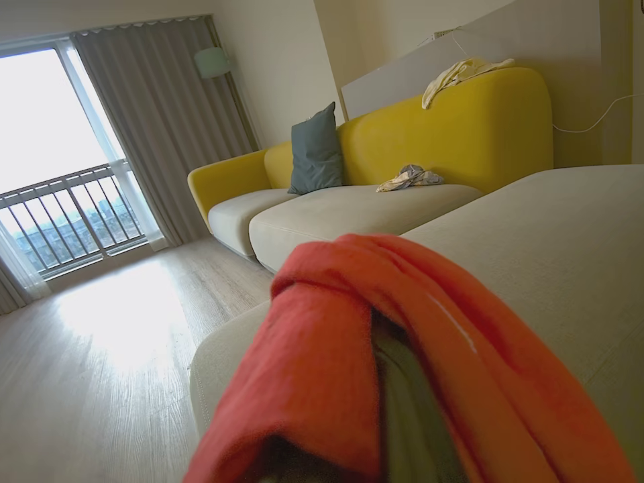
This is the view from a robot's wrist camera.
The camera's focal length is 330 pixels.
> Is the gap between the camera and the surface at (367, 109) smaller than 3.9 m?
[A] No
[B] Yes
B
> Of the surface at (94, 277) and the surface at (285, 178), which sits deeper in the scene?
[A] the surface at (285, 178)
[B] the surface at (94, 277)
B
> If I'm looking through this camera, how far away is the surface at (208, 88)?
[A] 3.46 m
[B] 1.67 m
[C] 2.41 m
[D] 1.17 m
A
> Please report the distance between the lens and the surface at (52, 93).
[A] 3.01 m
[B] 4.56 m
A
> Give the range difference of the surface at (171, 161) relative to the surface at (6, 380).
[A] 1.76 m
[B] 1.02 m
A
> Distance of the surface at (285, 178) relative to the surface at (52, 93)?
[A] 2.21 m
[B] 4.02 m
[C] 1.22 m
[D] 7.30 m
A
